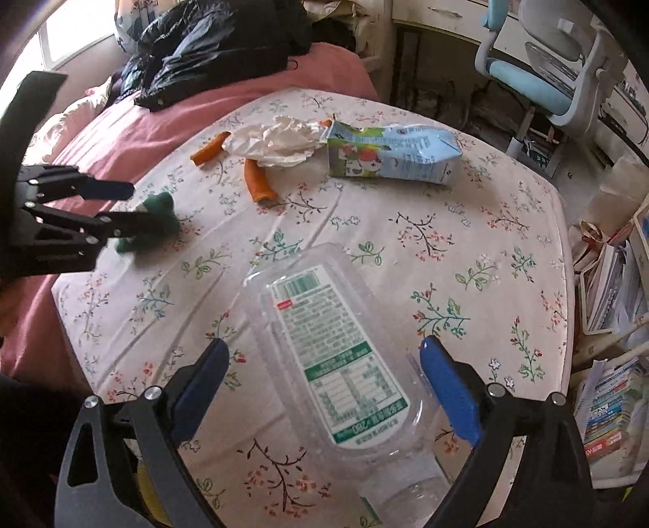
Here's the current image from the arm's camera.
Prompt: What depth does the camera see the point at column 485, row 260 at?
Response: About 174 mm

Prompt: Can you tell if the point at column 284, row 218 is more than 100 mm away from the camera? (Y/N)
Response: Y

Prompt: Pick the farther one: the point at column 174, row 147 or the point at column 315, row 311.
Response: The point at column 174, row 147

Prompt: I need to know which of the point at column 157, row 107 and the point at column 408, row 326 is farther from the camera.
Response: The point at column 157, row 107

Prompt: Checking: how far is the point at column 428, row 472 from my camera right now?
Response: About 99 mm

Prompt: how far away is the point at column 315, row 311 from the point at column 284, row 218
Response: About 85 mm

